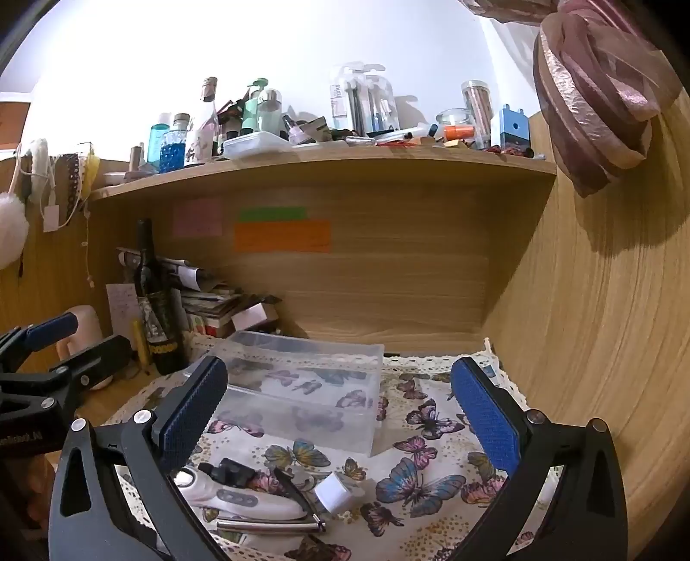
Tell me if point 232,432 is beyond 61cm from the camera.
No

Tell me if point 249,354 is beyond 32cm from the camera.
Yes

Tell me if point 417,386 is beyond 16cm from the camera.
Yes

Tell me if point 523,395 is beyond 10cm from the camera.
Yes

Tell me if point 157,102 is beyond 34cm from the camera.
Yes

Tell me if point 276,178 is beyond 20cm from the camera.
Yes

